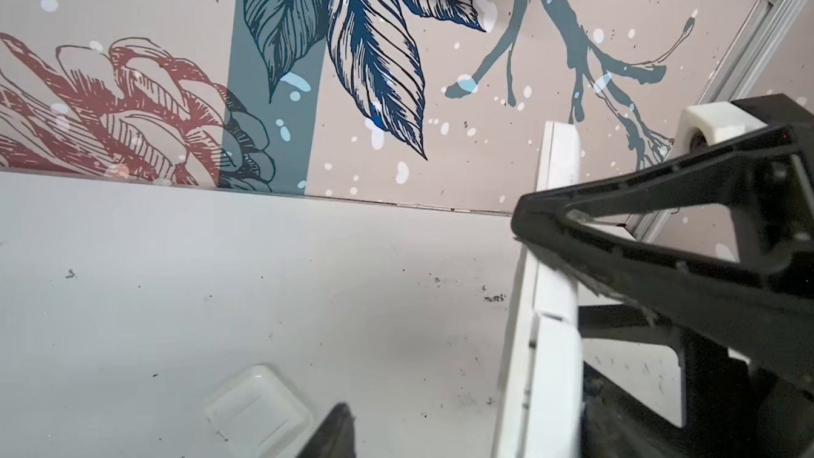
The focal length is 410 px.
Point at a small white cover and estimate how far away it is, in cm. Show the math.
Pixel: (256, 412)
Edges: (230, 382), (285, 448)
Span in the image = sqrt((285 - 230)**2 + (448 - 382)**2) = 86 px
True span ~ 5.2 cm
Depth = focal length * true span / span in the image = 410 * 5.2 / 86 = 24.8 cm
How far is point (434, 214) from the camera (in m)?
0.514
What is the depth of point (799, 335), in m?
0.077
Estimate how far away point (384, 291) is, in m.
0.374
